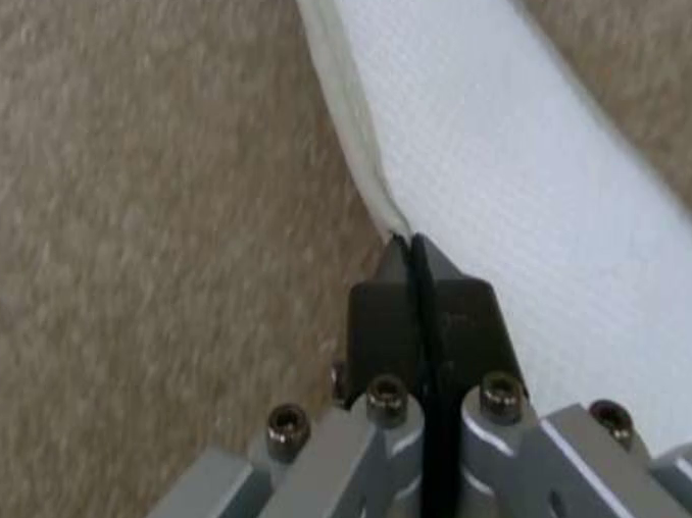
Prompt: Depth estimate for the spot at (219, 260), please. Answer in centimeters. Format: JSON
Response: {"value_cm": 16}

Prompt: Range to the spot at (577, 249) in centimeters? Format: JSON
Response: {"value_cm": 15}

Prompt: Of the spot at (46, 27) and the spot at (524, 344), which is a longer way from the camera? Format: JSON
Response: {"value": "spot at (46, 27)"}

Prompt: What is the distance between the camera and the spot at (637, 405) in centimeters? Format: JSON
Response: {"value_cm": 14}

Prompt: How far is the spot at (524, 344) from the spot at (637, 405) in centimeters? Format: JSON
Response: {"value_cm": 3}

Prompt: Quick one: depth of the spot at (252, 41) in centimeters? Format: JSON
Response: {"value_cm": 19}

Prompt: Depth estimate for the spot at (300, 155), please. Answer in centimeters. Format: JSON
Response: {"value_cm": 17}

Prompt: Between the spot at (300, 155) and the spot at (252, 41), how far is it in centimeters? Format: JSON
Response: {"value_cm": 4}

